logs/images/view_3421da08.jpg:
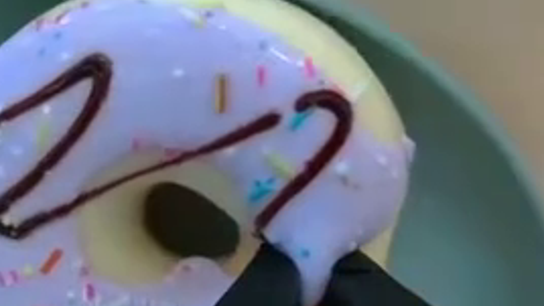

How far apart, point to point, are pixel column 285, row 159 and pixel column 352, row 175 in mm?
About 10 millimeters apart.
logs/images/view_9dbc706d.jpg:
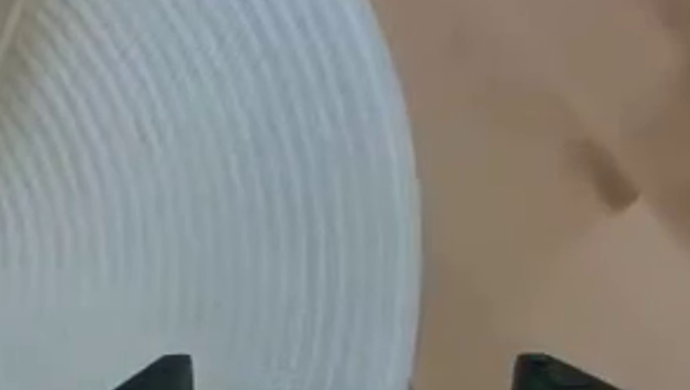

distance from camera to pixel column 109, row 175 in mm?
It's roughly 226 millimeters from the lens.
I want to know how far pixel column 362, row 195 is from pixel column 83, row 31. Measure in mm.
roughly 95 millimeters
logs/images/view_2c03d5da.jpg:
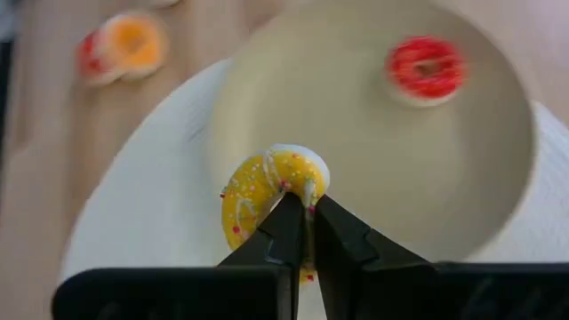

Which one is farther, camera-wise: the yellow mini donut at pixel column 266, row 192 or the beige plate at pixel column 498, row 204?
The beige plate sits farther back.
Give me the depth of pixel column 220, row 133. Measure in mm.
It's roughly 200 millimeters from the lens.
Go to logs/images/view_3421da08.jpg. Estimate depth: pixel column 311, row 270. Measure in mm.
Depth: 98 millimeters.
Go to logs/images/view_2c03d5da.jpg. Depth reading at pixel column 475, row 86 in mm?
Roughly 183 millimeters.
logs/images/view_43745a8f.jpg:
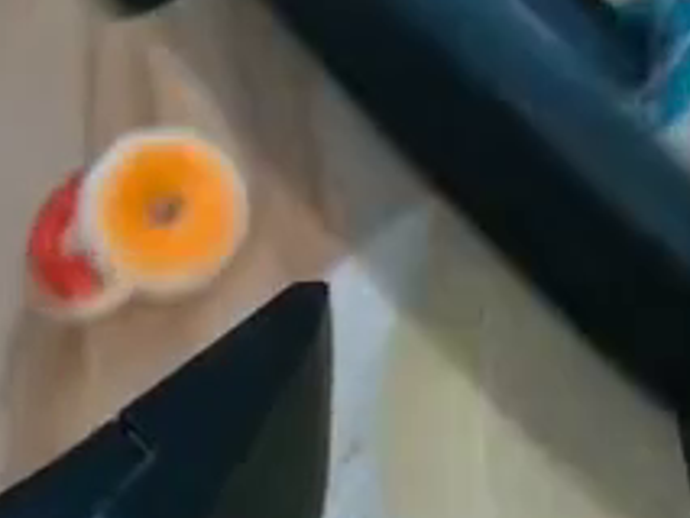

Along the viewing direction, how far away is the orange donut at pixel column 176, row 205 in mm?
That's 317 millimeters.
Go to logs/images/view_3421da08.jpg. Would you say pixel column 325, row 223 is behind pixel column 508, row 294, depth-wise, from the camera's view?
No
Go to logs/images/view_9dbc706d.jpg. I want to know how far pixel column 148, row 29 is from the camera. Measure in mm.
Pixel column 148, row 29 sits about 226 millimeters away.
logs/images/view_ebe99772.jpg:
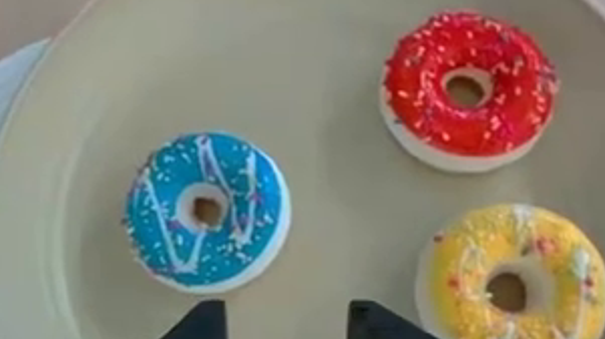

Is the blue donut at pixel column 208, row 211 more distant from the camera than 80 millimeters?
Yes
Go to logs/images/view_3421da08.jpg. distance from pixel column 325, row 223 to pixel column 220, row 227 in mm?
Best guess: 29 millimeters.
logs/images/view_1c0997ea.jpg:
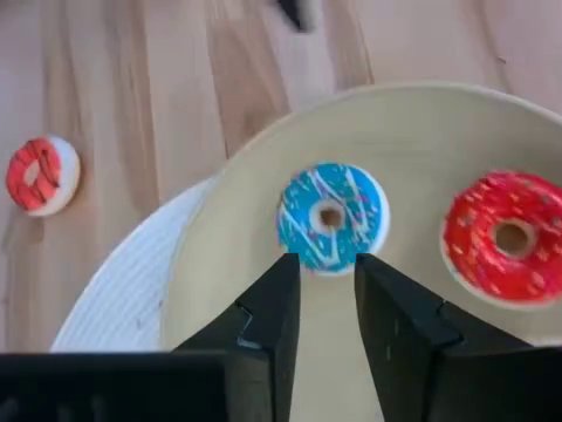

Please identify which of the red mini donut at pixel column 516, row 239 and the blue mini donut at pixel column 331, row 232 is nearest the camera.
The red mini donut, I think.
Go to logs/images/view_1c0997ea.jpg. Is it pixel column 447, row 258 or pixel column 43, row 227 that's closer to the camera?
Pretty sure it's pixel column 447, row 258.
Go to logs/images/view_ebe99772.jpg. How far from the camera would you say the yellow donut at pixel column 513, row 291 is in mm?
The camera is 184 millimeters from the yellow donut at pixel column 513, row 291.
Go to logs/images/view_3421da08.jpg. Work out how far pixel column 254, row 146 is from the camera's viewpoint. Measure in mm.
The depth is 99 millimeters.
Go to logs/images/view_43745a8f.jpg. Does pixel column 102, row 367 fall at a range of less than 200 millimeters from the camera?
No
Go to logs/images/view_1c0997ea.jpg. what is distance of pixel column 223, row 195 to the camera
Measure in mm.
That's 178 millimeters.
